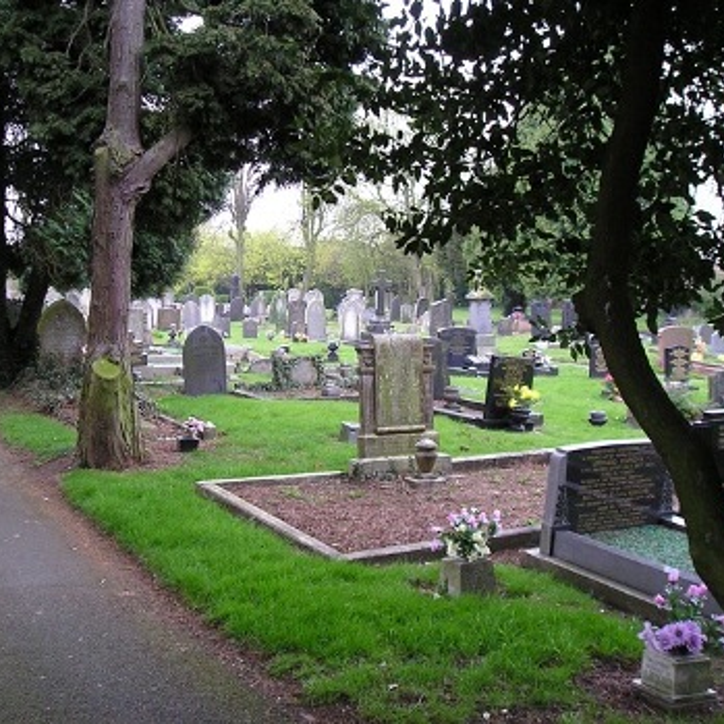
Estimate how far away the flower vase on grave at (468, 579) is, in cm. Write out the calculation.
Endpoints: (440, 578), (496, 578)
Real size ≈ 38.6 cm
Apparent size = 496 - 440 = 56 px
Focal length ≈ 900 px
Depth = focal length × real size / apparent size = 900 × 38.6 / 56 = 620.4 cm
